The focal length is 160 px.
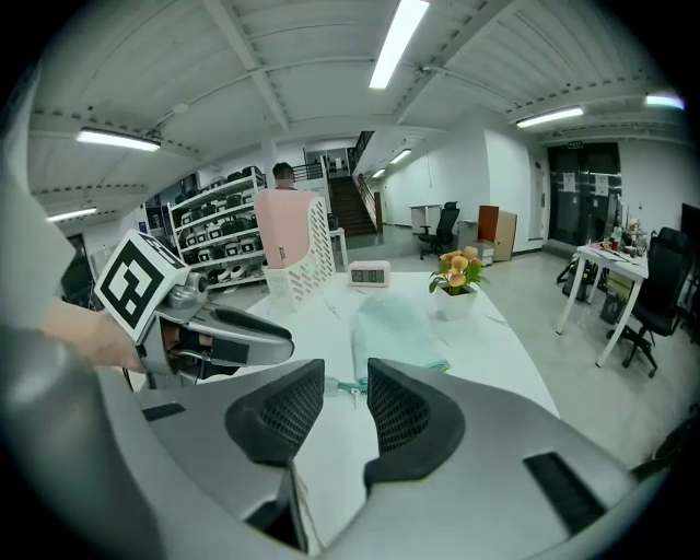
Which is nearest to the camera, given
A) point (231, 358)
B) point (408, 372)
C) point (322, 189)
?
point (408, 372)

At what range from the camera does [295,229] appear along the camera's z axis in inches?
16.92

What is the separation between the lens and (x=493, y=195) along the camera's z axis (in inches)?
81.76

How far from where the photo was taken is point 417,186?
3.92 m

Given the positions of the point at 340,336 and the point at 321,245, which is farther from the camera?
the point at 321,245

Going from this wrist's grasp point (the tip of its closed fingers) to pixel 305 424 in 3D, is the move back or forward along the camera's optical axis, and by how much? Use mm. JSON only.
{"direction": "back", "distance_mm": 28}

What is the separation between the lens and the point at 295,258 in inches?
17.14

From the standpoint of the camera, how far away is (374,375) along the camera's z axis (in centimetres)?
9.2

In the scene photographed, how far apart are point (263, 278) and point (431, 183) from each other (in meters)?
4.26

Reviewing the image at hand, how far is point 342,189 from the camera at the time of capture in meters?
5.05

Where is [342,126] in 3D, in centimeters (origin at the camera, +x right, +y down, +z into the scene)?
(-10.1, -275.1, 238.4)

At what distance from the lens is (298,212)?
0.43 m

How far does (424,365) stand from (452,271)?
18.0 cm

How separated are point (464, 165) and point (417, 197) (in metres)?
1.67

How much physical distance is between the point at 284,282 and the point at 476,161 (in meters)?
3.62

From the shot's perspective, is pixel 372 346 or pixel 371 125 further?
pixel 371 125

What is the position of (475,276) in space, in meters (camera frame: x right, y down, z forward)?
(0.249, -0.002, 0.278)

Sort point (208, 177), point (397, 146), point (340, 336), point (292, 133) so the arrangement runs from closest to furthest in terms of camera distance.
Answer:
1. point (340, 336)
2. point (292, 133)
3. point (208, 177)
4. point (397, 146)

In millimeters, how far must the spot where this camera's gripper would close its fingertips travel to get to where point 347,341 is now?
218

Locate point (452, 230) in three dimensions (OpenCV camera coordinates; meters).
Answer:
(2.001, -0.903, 2.811)

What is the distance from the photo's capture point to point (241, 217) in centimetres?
255.4

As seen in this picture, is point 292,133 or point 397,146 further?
point 397,146

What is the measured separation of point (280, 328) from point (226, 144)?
4015 millimetres

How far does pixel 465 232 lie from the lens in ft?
8.33

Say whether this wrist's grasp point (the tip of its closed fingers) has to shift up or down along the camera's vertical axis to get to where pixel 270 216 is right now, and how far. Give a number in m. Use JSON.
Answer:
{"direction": "up", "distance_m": 0.196}

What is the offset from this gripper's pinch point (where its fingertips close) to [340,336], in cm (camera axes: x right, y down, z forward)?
(-0.9, 7.0, 22.3)

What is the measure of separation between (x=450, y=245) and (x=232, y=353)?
11.888 feet
